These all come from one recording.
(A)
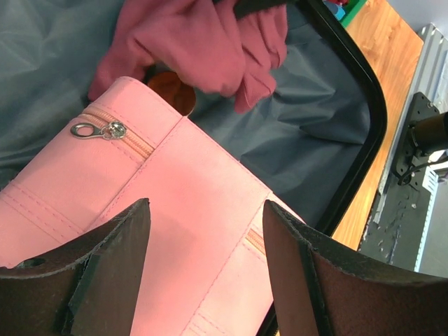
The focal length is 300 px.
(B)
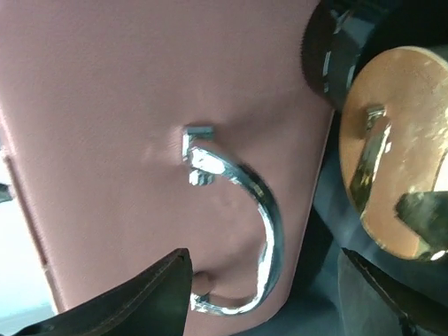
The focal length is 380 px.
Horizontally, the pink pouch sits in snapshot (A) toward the left.
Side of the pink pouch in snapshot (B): left.
